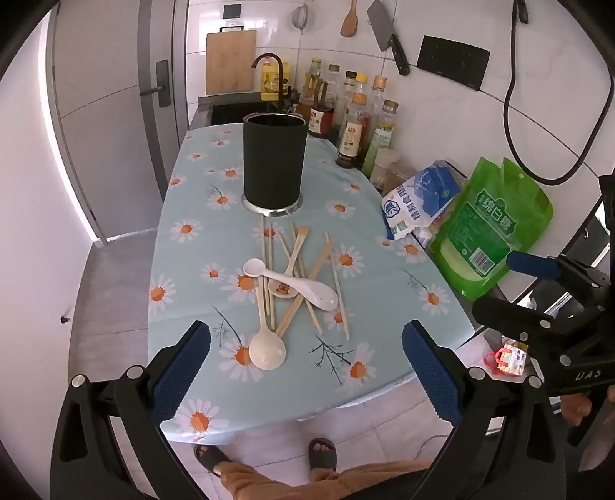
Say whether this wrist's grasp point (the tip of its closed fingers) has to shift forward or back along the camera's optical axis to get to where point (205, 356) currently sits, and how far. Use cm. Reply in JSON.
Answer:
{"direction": "back", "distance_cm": 3.2}

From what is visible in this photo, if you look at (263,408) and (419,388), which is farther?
(419,388)

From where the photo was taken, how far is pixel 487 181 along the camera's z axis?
0.917 ft

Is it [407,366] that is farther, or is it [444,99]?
[444,99]

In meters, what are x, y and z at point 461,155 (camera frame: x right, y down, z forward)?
(0.283, -0.190, 0.347)

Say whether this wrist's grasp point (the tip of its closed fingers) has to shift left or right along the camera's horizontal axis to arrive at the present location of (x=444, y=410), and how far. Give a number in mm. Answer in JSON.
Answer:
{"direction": "right", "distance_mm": 48}

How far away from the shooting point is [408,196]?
0.42 m

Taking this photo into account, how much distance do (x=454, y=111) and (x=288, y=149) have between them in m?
0.33

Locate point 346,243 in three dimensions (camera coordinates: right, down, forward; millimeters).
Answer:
(64, -24, 397)

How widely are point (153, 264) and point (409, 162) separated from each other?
0.56 metres

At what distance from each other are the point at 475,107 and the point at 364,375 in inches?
18.29

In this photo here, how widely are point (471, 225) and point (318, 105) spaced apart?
58.4cm

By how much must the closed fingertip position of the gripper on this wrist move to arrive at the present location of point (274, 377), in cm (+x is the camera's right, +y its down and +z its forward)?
(-3.9, 10.1, 11.1)

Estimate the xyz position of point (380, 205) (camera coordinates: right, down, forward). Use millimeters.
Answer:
(153, -112, 486)

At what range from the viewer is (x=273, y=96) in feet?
3.38

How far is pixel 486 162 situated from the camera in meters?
0.28

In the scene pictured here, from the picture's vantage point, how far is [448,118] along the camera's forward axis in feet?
1.13

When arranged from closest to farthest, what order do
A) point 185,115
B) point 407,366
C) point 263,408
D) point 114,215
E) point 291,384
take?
1. point 263,408
2. point 291,384
3. point 407,366
4. point 185,115
5. point 114,215

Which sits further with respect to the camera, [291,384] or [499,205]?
[499,205]

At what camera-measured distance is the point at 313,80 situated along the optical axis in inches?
25.74

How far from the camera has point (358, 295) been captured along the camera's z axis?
33.0 cm

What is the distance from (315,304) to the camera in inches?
11.85

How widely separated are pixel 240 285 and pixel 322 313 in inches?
4.67

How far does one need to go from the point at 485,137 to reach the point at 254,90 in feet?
3.87

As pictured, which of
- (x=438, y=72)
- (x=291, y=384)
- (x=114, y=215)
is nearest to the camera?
(x=291, y=384)

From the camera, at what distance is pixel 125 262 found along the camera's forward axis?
129.7cm

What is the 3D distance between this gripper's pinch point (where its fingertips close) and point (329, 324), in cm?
17.5
